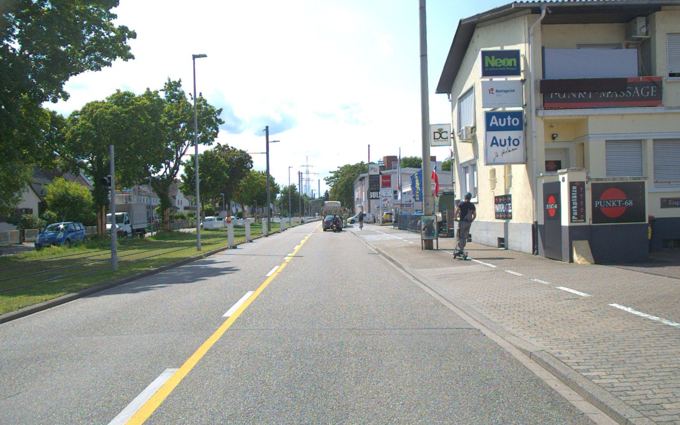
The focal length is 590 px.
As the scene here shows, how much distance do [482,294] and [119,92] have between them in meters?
34.4

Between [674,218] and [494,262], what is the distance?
6.36 m

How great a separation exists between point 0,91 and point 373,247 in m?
16.6

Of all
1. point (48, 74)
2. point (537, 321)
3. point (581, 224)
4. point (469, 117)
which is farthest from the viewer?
point (469, 117)

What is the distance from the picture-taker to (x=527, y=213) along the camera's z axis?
1828 cm

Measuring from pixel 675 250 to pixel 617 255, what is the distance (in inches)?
151

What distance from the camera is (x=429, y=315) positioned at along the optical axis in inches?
339

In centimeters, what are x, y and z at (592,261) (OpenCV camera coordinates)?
(628, 117, 1455)

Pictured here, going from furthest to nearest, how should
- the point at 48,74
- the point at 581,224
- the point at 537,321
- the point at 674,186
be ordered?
the point at 48,74
the point at 674,186
the point at 581,224
the point at 537,321

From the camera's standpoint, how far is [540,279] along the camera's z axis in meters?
12.1

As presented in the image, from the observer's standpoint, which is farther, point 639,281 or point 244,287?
point 244,287

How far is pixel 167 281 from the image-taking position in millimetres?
14552

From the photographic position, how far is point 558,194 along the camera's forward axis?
15.7 metres

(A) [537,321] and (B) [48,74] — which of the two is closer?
(A) [537,321]

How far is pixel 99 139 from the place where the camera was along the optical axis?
117ft

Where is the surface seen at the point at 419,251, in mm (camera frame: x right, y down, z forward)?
(2977, 1383, 21788)

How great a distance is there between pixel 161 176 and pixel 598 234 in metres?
46.5

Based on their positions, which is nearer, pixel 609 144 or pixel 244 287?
pixel 244 287

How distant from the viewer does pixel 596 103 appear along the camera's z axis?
1767 cm

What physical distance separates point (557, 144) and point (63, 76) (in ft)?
63.7

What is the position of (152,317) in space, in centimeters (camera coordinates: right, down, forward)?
(-282, 151, 885)

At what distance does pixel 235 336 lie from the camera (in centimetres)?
724

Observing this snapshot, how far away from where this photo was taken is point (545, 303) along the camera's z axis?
9240 millimetres
